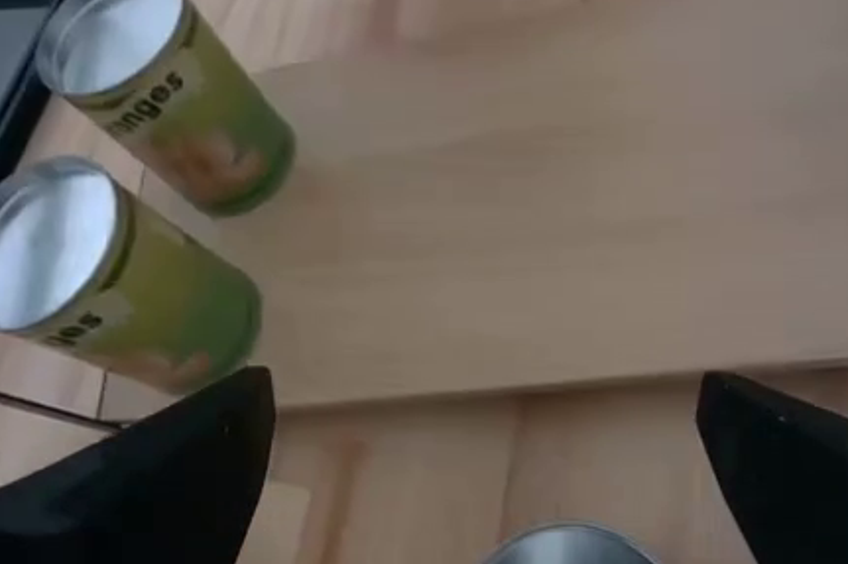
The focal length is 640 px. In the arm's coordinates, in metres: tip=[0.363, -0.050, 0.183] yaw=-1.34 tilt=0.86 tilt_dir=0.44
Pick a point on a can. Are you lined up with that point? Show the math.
Can: pixel (132, 56)
Spot straight below the gripper: (564, 527)
Offset right in the image ≈ -0.146 m
Offset up in the image ≈ 0.166 m
Image right, in the arm's axes = (cos(yaw), sin(yaw)) = (cos(-1.34), sin(-1.34)) = (0.229, -0.973)
Image up, in the arm's axes = (-sin(yaw), cos(yaw)) = (0.973, 0.229)
Move = offset right * image right + offset up * image up = -0.146 * (0.229, -0.973) + 0.166 * (0.973, 0.229) = (0.128, 0.180) m
New position = tip + move = (0.363, -0.050) + (0.128, 0.180) = (0.491, 0.130) m
Length of the move = sqrt(0.128^2 + 0.180^2) = 0.221 m
Lined up (within 0.02 m)? 0.221 >= 0.02, so no
